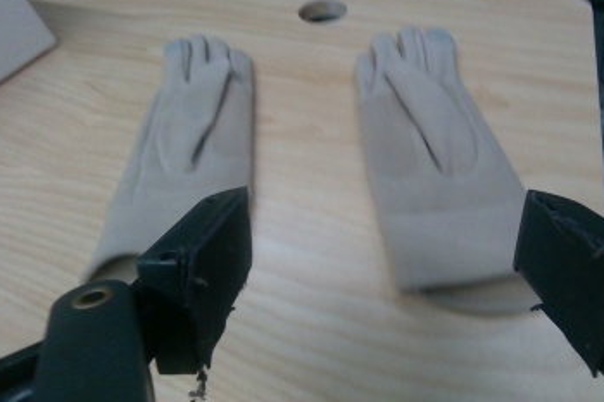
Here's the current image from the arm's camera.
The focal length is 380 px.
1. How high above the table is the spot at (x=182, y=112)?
About 1.7cm.
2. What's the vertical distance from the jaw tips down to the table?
About 9.2cm.
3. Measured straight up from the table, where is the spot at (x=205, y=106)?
About 1.6cm.
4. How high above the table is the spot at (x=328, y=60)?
About 0.0cm.
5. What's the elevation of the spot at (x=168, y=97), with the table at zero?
About 1.7cm.
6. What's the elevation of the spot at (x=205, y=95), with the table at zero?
About 1.8cm.
